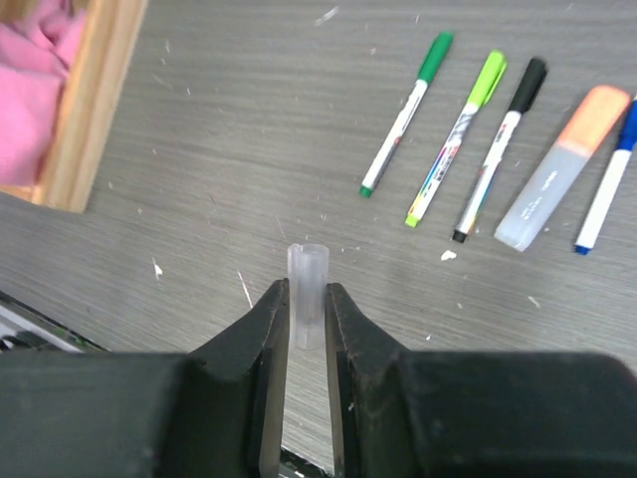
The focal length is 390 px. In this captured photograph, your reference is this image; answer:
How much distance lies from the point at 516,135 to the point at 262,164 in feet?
0.688

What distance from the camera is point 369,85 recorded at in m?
0.329

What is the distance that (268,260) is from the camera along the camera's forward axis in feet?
1.141

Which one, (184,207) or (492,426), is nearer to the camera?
(492,426)

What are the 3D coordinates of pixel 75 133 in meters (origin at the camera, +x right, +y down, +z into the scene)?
(-0.252, -0.116, 0.410)

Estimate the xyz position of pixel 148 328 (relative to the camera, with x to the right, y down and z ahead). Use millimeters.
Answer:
(-165, 85, 392)

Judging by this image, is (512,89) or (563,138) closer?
(563,138)

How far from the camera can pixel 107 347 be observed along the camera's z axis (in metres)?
0.410

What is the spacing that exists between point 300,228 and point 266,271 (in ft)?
0.161

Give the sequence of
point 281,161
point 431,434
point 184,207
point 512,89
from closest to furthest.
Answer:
point 431,434, point 512,89, point 281,161, point 184,207

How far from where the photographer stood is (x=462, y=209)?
0.953ft

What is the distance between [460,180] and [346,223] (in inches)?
3.68

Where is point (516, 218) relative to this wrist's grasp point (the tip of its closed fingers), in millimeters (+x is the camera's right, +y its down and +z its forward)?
(140, -35, 115)

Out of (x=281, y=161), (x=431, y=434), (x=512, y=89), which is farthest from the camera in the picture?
(x=281, y=161)

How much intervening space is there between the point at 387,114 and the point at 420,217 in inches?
3.65

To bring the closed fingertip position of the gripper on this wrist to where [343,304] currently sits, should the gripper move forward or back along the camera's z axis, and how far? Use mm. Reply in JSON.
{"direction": "back", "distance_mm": 34}

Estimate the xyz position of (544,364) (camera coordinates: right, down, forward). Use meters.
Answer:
(0.020, 0.010, 0.033)

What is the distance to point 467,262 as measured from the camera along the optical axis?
285 mm

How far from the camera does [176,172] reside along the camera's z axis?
0.399 m

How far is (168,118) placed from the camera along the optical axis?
41.1 centimetres

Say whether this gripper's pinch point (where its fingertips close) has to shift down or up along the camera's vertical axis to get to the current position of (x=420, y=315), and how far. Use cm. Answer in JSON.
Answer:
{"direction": "down", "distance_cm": 3.6}

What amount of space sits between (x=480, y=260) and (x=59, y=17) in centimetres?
54.9

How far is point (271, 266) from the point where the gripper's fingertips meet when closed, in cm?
20.0

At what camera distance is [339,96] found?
33.8cm

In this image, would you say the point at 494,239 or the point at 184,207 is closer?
the point at 494,239

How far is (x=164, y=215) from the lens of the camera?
0.399m

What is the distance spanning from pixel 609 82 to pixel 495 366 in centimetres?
31.8
